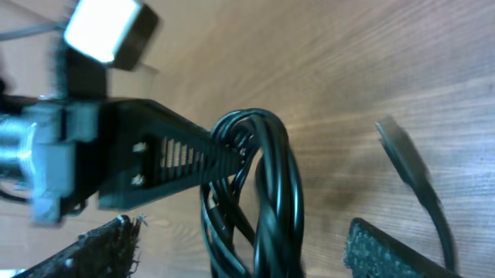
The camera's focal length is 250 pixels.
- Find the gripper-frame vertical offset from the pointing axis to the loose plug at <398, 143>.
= 2.6 cm down.
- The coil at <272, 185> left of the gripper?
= No.
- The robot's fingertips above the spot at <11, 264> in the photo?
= Yes.
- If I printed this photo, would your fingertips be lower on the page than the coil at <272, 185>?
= Yes.
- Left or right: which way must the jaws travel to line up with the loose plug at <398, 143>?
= right
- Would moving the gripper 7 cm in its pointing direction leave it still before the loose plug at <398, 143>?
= Yes.
